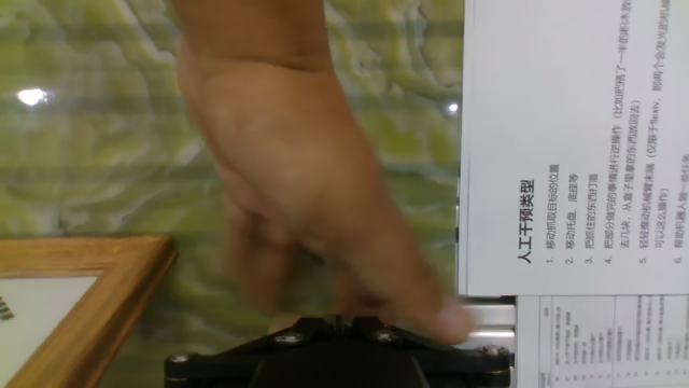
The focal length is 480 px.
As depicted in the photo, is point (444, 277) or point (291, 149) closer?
point (291, 149)

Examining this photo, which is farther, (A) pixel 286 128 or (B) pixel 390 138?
(B) pixel 390 138

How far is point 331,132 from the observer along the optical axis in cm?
15.7

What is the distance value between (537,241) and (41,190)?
294mm

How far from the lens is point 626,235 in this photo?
0.292 m

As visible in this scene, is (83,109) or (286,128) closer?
(286,128)

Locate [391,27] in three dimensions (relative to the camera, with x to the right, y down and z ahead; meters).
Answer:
(0.024, -0.091, 0.274)

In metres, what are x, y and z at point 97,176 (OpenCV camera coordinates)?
(-0.146, -0.008, 0.285)

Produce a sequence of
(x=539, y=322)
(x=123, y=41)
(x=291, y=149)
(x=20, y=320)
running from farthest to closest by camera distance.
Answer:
(x=539, y=322)
(x=123, y=41)
(x=20, y=320)
(x=291, y=149)

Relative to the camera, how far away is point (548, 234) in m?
0.291

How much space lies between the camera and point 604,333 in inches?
11.85

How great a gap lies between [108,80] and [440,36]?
190 mm

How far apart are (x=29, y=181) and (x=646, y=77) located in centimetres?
36.1

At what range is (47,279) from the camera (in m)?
0.255

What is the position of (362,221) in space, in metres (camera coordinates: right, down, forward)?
(0.005, 0.011, 0.160)

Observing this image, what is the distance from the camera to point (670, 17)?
0.273 meters

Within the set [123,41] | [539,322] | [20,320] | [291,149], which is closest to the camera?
[291,149]

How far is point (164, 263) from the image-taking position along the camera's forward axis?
0.897 ft

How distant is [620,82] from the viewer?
279 millimetres

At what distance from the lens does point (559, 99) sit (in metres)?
0.280

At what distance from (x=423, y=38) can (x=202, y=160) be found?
14.5 centimetres

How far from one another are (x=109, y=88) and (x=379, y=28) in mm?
157

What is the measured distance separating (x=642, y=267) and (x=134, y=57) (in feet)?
1.056
